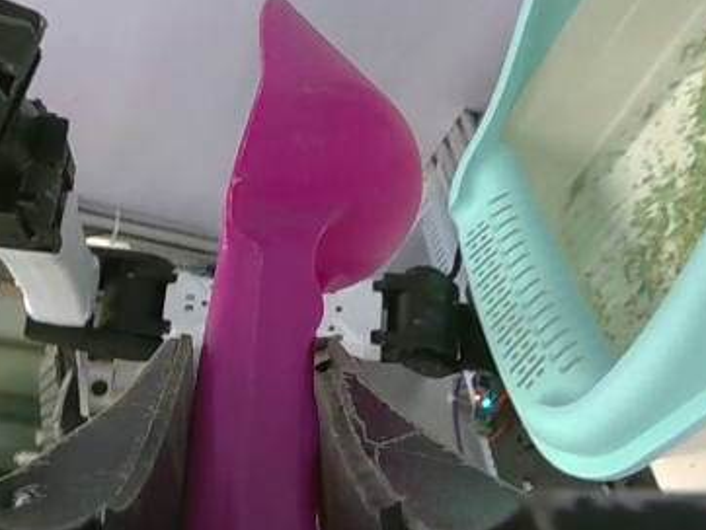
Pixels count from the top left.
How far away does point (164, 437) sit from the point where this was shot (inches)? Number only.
3.6
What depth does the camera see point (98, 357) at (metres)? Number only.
0.761
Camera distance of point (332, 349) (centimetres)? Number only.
13.4
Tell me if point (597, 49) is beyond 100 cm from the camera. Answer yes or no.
no
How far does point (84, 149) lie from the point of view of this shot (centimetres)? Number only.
88.8
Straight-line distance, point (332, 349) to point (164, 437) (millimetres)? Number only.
46
